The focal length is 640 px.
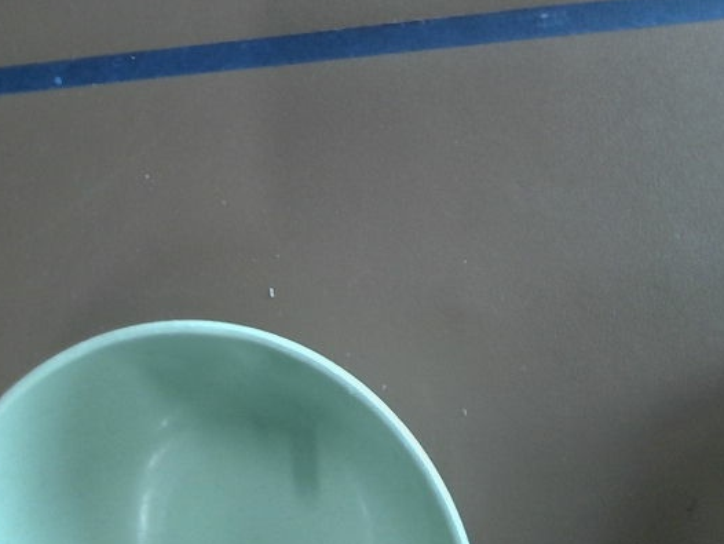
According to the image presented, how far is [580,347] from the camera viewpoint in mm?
193

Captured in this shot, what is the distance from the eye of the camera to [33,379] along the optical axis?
0.16 meters

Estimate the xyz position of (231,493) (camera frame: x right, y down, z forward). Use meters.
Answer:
(-0.040, 0.068, 0.197)

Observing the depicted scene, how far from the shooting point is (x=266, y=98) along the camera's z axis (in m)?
0.21

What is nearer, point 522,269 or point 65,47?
point 522,269

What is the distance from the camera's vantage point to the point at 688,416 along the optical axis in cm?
18.8

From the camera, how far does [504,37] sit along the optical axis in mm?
199

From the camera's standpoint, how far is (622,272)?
192mm

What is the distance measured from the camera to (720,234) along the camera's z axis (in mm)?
189

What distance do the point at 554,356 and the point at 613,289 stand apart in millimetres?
27

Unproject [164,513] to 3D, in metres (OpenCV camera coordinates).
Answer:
(-0.061, 0.074, 0.197)

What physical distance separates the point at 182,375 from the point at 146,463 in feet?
0.11

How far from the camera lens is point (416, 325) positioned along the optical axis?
19.9cm

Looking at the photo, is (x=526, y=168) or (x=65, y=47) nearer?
(x=526, y=168)

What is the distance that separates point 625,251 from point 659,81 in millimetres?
53

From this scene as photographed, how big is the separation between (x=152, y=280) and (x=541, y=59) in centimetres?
14.4

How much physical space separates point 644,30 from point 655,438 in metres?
0.12

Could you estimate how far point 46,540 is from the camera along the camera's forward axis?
181 millimetres

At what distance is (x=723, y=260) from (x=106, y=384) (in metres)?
0.18

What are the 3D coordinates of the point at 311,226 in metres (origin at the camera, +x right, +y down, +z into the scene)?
(-0.016, -0.015, 0.204)

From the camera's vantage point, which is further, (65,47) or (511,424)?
(65,47)
